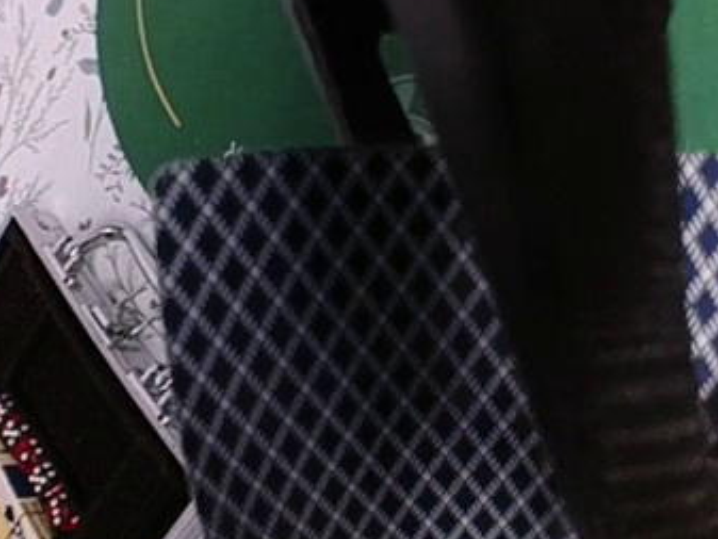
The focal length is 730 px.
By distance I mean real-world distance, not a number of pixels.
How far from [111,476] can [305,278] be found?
33.9cm

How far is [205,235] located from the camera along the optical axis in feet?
0.208

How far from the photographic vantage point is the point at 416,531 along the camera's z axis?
69mm

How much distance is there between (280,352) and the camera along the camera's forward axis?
0.213 feet

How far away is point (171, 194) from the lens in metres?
0.063

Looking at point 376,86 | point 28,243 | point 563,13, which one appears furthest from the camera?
point 28,243

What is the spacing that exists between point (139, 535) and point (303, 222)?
31.9 cm

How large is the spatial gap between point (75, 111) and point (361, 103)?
0.365m

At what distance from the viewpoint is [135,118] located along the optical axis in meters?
0.387

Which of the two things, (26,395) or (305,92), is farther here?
(26,395)

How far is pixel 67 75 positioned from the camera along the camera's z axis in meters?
0.424

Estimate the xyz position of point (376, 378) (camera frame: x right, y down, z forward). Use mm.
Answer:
(1, 10, 66)

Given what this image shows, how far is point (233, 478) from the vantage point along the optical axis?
68 millimetres

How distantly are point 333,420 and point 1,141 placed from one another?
0.463 m

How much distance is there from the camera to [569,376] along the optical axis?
0.046 m

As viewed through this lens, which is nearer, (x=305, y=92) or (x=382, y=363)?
(x=382, y=363)

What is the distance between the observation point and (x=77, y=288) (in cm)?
36.0

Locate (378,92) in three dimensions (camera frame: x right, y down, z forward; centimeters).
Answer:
(0.3, -2.6, 10.4)

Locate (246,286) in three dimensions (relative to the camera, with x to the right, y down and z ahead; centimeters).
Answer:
(-1.0, 0.2, 6.4)

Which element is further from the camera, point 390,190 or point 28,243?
point 28,243

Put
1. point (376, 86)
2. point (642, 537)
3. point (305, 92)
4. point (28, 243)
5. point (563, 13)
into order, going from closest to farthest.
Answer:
point (563, 13), point (642, 537), point (376, 86), point (305, 92), point (28, 243)
